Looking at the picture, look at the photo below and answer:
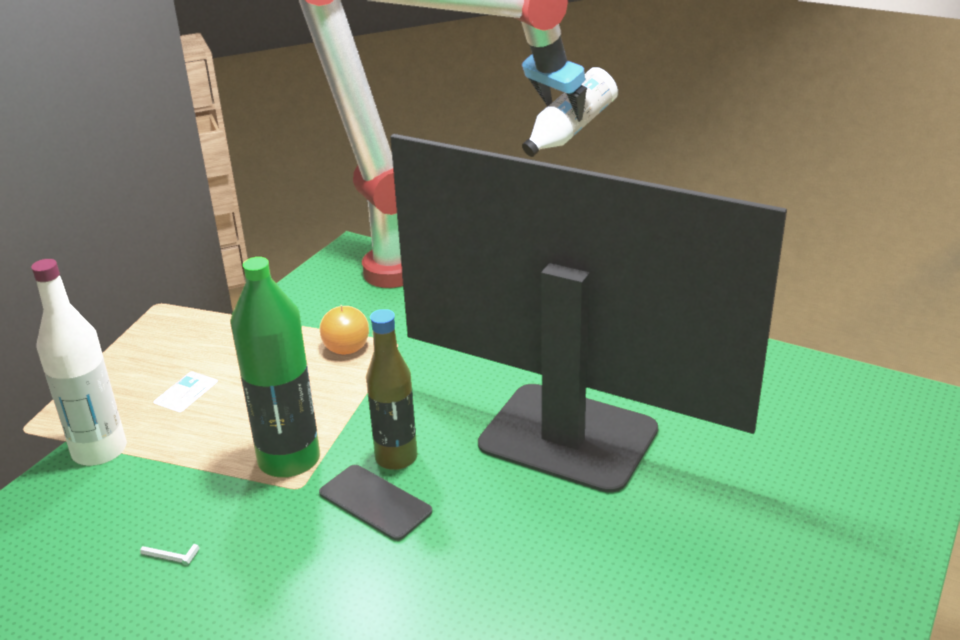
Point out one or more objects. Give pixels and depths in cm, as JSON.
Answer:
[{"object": "bottle", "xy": [390, 397], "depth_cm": 137.7}]

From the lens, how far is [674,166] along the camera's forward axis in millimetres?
3710

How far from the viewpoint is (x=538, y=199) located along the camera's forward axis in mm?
1304

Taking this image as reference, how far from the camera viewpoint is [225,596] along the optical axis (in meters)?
1.264

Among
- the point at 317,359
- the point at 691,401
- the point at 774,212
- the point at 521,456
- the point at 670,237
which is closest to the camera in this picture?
the point at 774,212

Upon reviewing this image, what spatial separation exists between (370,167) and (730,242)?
0.716 metres

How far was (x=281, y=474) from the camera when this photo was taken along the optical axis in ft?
4.705

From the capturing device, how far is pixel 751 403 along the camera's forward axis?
1.307 m

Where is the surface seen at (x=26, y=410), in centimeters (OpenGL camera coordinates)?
(-81.2, -16.2, -189.3)

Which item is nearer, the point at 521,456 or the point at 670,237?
the point at 670,237

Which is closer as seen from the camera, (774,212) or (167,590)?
(774,212)

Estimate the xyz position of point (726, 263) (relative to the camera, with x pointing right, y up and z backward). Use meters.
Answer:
(0.285, 0.065, -1.224)

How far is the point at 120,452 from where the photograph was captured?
1490 mm

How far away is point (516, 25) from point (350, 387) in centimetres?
379.7

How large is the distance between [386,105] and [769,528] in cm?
323.7

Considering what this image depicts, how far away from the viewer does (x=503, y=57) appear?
15.414ft

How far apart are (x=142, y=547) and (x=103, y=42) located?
95.6cm

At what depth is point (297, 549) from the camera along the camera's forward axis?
132.5cm
